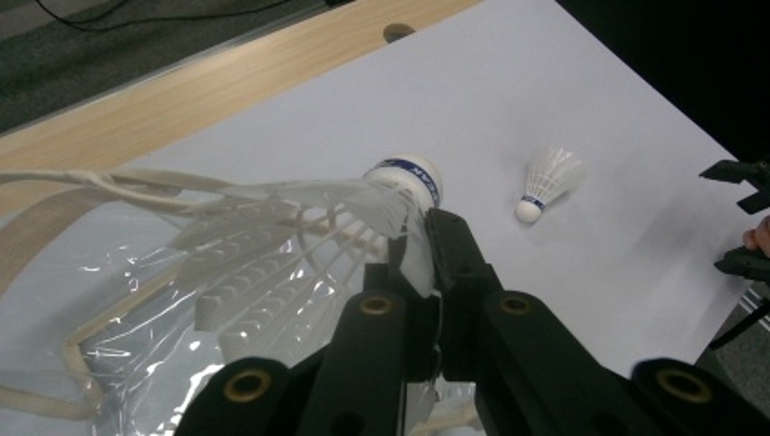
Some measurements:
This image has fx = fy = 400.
Operator: Quick question, how long is the white shuttlecock at (554, 169)?
Robot: 7.9 cm.
Operator: 1.9 cm of clearance, enough for the white shuttlecock at (554, 169)? (Y/N)
Robot: N.
Operator: How much distance separates the camera from the white shuttlecock at (554, 169)?
Robot: 41.2 cm.
